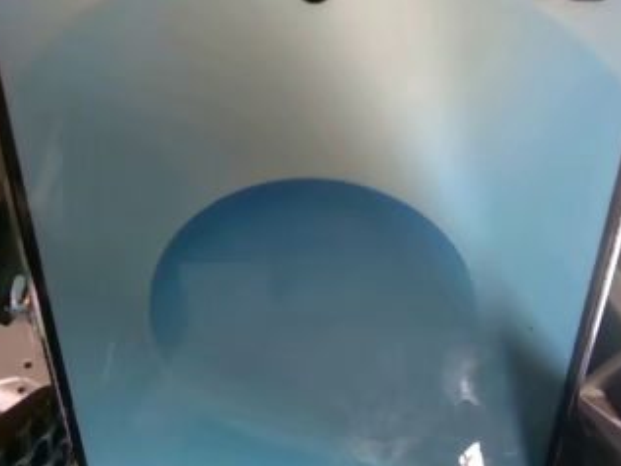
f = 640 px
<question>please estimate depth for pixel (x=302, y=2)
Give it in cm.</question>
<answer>6.2</answer>
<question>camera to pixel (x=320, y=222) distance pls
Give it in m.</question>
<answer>0.074</answer>
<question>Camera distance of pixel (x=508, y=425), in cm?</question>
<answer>8.7</answer>
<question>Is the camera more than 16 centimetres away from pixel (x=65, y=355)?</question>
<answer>no</answer>
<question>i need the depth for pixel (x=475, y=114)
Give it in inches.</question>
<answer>2.6</answer>
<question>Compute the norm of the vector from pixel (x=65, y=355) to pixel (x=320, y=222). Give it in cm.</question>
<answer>3.8</answer>
